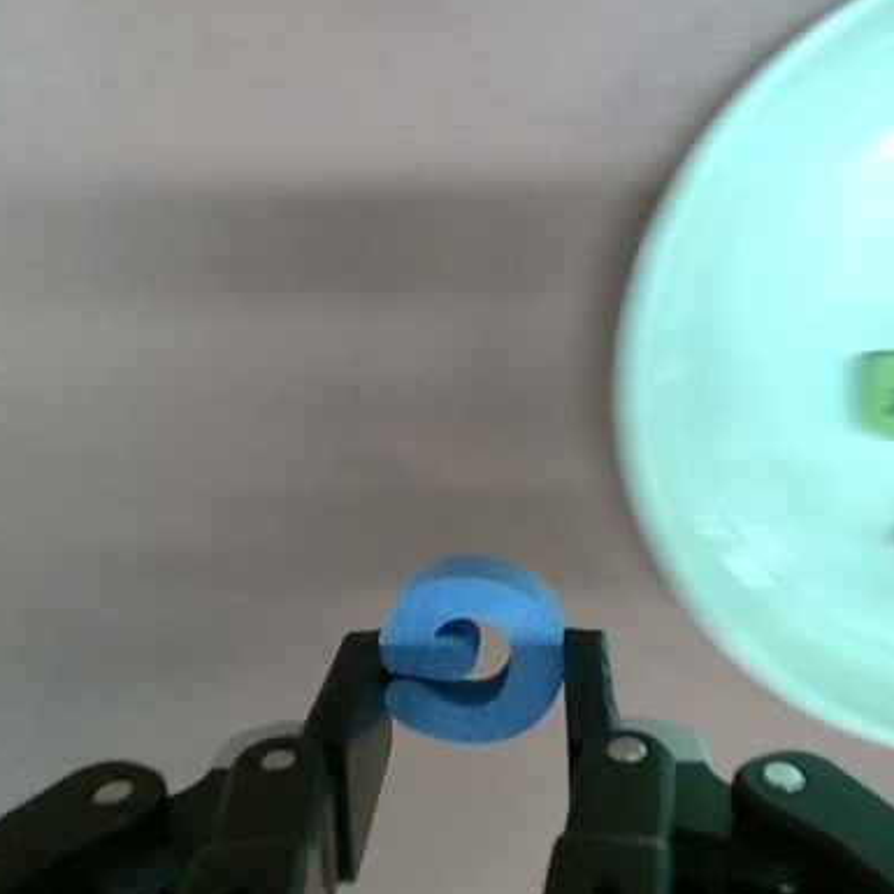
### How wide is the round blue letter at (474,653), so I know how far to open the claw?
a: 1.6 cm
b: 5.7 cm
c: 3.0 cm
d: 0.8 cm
c

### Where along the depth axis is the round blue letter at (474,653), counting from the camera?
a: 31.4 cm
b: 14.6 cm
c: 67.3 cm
b

